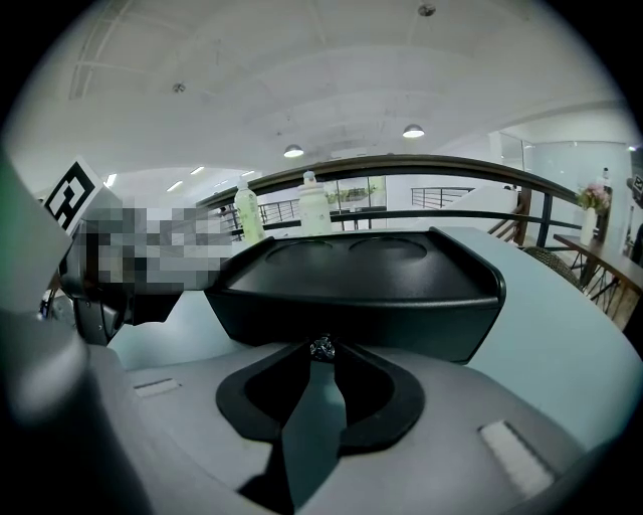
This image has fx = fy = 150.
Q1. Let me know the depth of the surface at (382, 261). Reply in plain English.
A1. The depth of the surface at (382, 261) is 13.1 cm.

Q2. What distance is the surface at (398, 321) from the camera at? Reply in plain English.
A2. The surface at (398, 321) appears at a camera distance of 8.3 cm.

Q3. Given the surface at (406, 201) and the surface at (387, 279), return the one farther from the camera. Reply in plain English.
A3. When the surface at (406, 201) and the surface at (387, 279) are compared by camera distance, the farther is the surface at (406, 201).

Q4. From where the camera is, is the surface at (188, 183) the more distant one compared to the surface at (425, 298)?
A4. yes

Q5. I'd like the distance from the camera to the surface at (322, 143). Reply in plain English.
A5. The camera sees the surface at (322, 143) at a depth of 421.1 cm.

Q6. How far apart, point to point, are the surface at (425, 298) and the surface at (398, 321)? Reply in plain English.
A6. The vector from the surface at (425, 298) to the surface at (398, 321) has a length of 2.1 cm.

